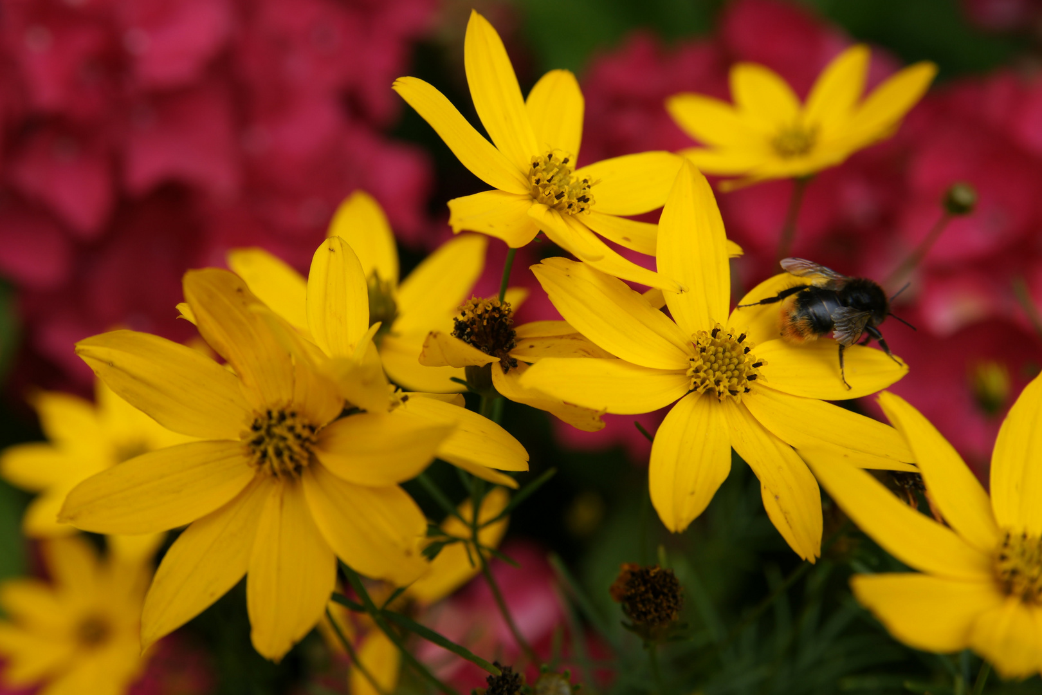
<question>The yellow flower at pixel (258, 464) is how far from the bumblebee at pixel (833, 309), in mm? Leave out the unit.</question>
<answer>78</answer>
<question>If you measured straight from the spot at (808, 418) to the yellow flower petal at pixel (159, 488) with a ruler, what would you get, in mm? Leave out the unit.</question>
<answer>81</answer>
<question>How far is the yellow flower petal at pixel (159, 488) from where the picture was taken, in mm? Leave out the unit.</question>
<answer>130</answer>
<question>What is the distance between the camera and the bumblebee, in mm? Leave out the unit.</question>
<answer>149</answer>
<question>please estimate depth for the yellow flower at pixel (258, 464)
Measure in mm. Leave out the unit.</question>
<answer>133</answer>
<question>The spot at (764, 313) to the spot at (278, 459), how far, in mm? Leave out the unit.</question>
<answer>69</answer>
<question>What's the z-distance of the spot at (808, 418) from the camera, in mm? Leave out the unit.</question>
<answer>141</answer>
<question>between the spot at (965, 525) and the spot at (764, 313) which is further from camera</question>
<answer>spot at (764, 313)</answer>
